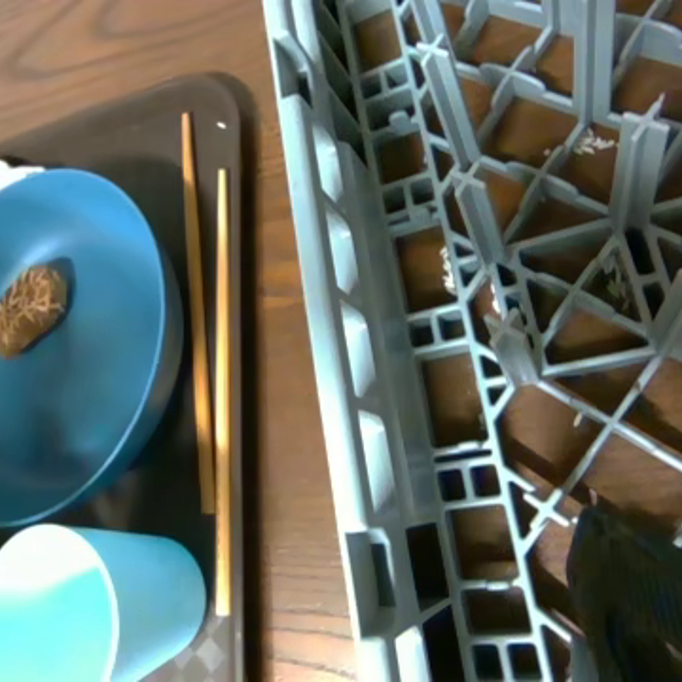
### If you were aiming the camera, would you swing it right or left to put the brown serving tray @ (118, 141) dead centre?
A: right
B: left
B

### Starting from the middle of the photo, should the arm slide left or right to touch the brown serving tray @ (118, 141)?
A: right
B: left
B

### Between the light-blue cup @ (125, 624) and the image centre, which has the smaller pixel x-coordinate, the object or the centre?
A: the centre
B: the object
B

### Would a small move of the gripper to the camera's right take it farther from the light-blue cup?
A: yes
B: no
A

